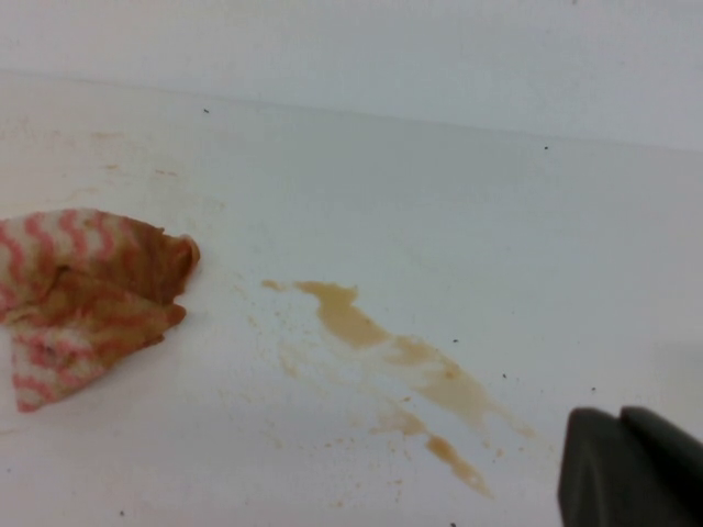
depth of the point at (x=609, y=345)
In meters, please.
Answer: 0.417 m
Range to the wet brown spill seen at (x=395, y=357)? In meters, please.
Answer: 0.383 m
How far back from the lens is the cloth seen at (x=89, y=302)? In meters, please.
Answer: 0.348 m
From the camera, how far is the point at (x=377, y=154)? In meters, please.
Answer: 0.558 m
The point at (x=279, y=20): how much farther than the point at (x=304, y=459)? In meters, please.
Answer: 0.217 m
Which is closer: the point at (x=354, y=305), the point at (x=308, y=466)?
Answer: the point at (x=308, y=466)
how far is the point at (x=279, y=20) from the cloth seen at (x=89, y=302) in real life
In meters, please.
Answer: 0.302 m
